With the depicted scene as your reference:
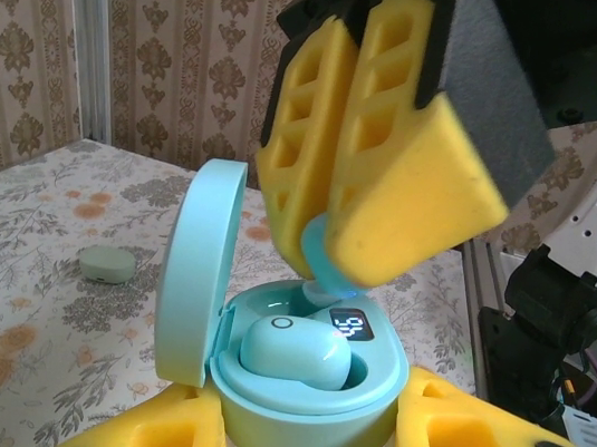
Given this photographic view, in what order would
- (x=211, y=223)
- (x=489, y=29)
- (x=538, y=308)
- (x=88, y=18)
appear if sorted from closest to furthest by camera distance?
(x=211, y=223), (x=489, y=29), (x=538, y=308), (x=88, y=18)

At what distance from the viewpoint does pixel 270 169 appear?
114 millimetres

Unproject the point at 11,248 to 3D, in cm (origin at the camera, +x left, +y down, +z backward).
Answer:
(33.6, 2.9, -50.5)

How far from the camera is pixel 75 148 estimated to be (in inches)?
30.27

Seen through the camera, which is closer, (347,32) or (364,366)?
(364,366)

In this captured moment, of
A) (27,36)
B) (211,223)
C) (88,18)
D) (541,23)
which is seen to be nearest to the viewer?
(211,223)

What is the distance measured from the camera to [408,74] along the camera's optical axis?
0.089 metres

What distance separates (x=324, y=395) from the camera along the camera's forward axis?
0.072m

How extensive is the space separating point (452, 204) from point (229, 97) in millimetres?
735

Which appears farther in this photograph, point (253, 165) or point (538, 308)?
point (253, 165)

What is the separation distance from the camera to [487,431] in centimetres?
6.5

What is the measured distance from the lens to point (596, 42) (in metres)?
0.109

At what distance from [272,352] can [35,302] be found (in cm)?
45.2

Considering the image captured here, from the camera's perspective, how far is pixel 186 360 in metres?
0.069

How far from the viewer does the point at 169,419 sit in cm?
6.8

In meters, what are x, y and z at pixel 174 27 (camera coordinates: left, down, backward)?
(0.211, -0.334, -0.748)

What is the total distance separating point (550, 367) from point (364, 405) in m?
0.463

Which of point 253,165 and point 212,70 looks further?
point 253,165

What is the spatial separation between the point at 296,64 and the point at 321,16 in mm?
23

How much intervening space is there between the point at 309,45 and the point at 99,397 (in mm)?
355

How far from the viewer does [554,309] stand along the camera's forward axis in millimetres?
399

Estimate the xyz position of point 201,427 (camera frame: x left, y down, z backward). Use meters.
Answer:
(0.015, 0.032, -0.066)

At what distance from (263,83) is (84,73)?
34.0 centimetres
